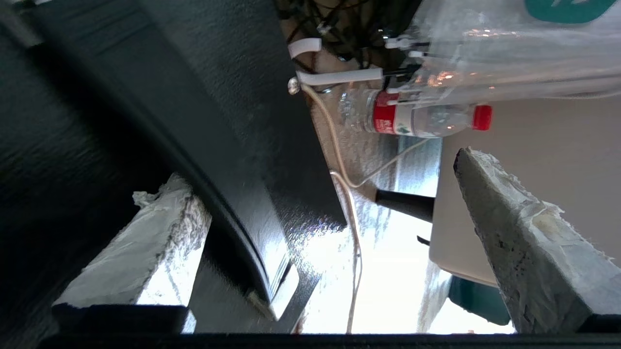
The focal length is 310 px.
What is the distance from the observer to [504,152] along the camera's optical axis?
0.495 m

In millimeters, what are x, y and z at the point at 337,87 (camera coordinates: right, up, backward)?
(35, 119, -417)

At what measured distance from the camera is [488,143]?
0.507m

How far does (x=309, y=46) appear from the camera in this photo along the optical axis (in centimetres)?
34.3

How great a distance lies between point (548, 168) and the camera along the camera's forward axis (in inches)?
18.32

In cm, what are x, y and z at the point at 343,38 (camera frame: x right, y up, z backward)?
(4.1, 17.7, -39.8)

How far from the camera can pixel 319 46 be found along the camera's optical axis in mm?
356

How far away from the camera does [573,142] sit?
446mm

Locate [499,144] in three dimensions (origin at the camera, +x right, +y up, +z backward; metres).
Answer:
(0.305, 0.052, -0.496)

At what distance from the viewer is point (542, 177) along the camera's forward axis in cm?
47.1

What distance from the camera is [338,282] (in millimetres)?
598

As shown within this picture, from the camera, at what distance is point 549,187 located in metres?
0.466
